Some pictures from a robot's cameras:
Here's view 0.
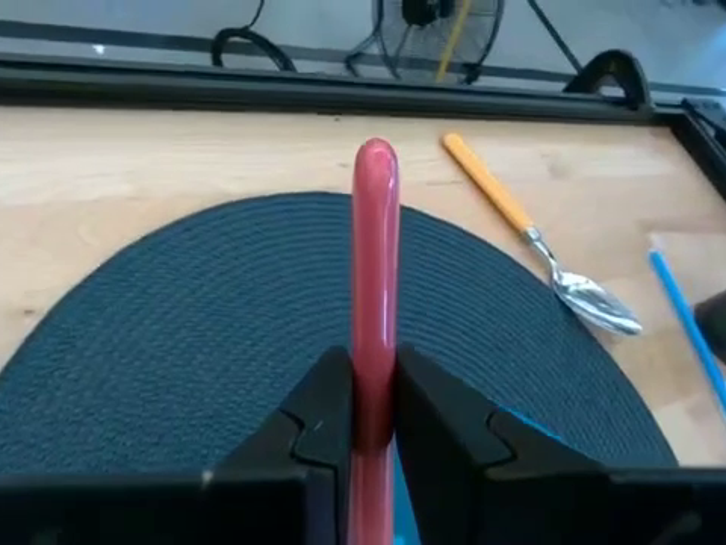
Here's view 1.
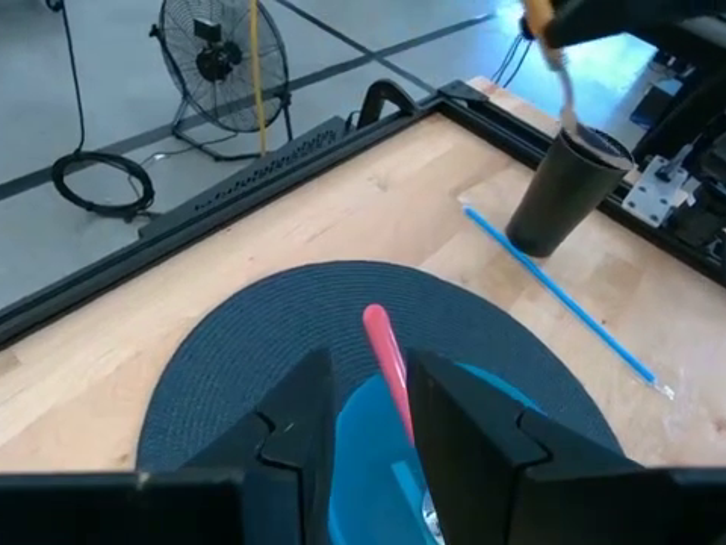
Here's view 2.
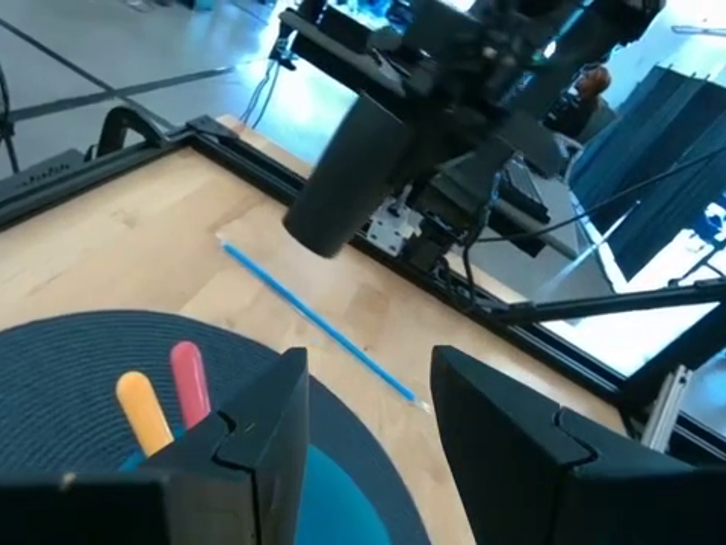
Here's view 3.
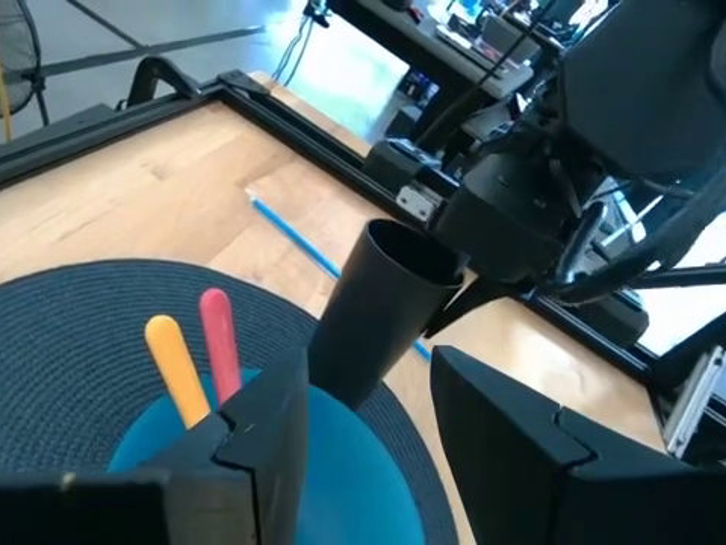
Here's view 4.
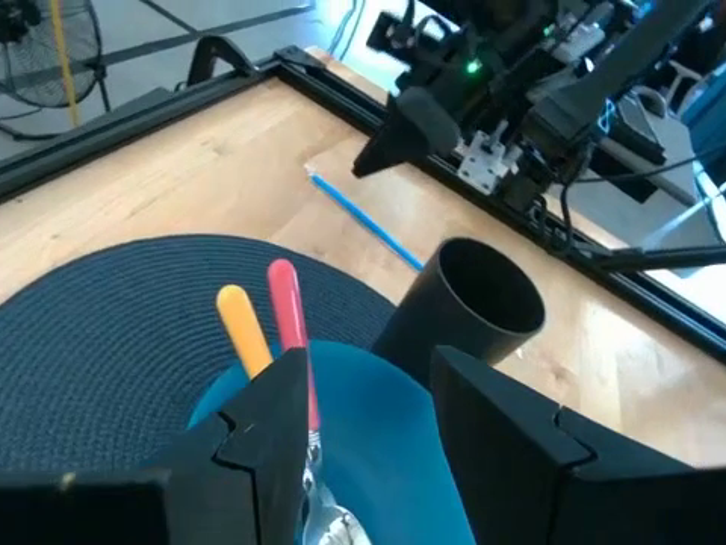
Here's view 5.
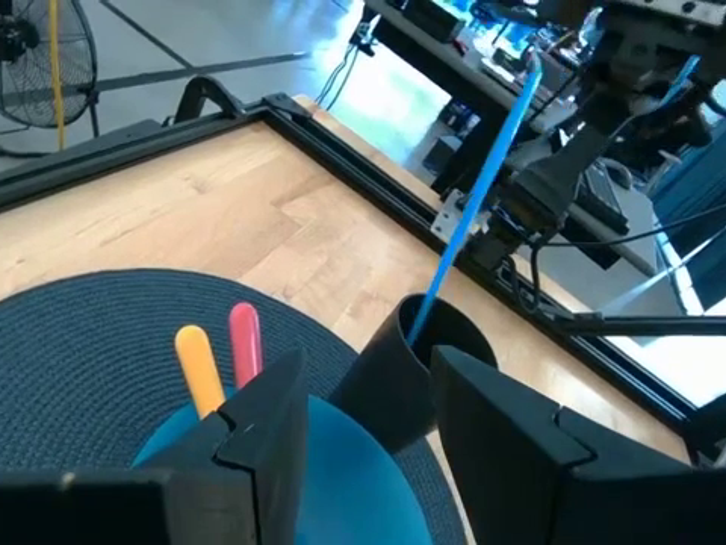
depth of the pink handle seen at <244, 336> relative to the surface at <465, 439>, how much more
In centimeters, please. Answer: The additional distance from the camera to the pink handle seen at <244, 336>, beyond the surface at <465, 439>, is 18.0 cm.
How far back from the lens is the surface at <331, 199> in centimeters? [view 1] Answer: The depth of the surface at <331, 199> is 54.6 cm.
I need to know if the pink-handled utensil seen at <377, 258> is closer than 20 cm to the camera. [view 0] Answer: yes
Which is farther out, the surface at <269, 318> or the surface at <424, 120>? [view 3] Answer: Depth comparison of the surface at <269, 318> and the surface at <424, 120>: the farther is the surface at <424, 120>.
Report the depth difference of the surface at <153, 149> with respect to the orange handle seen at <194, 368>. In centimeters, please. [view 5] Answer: Compared with the orange handle seen at <194, 368>, the surface at <153, 149> is farther from the lens by 23.9 cm.
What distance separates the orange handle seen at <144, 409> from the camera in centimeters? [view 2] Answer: The picture puts the orange handle seen at <144, 409> at a depth of 24.0 cm.
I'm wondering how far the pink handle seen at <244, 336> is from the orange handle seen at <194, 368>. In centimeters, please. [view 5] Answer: The distance from the orange handle seen at <194, 368> to the pink handle seen at <244, 336> is 3.4 cm.
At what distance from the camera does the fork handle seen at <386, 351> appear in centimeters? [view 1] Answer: The fork handle seen at <386, 351> lies at roughly 31.7 cm from the camera.
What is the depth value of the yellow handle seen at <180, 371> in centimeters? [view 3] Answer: The estimated depth of the yellow handle seen at <180, 371> from the camera is 24.2 cm.
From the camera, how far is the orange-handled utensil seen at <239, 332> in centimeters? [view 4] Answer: In camera coordinates, the orange-handled utensil seen at <239, 332> has a depth of 24.6 cm.
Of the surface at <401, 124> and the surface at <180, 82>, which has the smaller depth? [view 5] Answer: Of the surface at <401, 124> and the surface at <180, 82>, the lower depth value goes to the surface at <180, 82>.
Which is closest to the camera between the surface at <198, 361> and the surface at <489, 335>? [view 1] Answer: When the surface at <198, 361> and the surface at <489, 335> are compared by distance to the camera, the closer is the surface at <198, 361>.
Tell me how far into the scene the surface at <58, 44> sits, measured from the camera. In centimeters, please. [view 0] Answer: The surface at <58, 44> is at a depth of 136.3 cm.
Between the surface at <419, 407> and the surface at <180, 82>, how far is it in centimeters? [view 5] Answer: The vector from the surface at <180, 82> to the surface at <419, 407> has a length of 263.8 cm.
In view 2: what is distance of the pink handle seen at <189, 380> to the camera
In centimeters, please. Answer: As far as I can tell, the pink handle seen at <189, 380> is 26.4 cm from the camera.
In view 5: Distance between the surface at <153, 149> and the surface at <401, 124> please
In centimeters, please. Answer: The actual distance between the surface at <153, 149> and the surface at <401, 124> is close to 306.7 cm.
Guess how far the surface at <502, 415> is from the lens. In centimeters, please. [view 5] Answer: Looking through the camera, the surface at <502, 415> is about 7.4 cm away.
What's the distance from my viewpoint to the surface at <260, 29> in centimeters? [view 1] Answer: The surface at <260, 29> appears at a camera distance of 166.3 cm.
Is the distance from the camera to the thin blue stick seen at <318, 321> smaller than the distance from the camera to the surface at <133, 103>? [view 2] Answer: yes
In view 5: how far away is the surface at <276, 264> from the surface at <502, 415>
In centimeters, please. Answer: A string stretched from the surface at <502, 415> to the surface at <276, 264> would measure 42.4 cm.
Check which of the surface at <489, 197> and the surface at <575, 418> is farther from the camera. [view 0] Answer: Between the surface at <575, 418> and the surface at <489, 197>, the one that lies farther from the camera is the surface at <489, 197>.
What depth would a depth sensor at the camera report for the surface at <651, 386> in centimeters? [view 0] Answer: In camera coordinates, the surface at <651, 386> has a depth of 34.4 cm.
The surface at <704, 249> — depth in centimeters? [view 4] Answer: Along the camera's viewing axis, the surface at <704, 249> is 61.5 cm out.
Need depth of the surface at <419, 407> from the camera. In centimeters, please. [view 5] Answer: The camera sees the surface at <419, 407> at a depth of 29.6 cm.
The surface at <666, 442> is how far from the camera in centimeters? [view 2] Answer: As far as I can tell, the surface at <666, 442> is 65.9 cm from the camera.
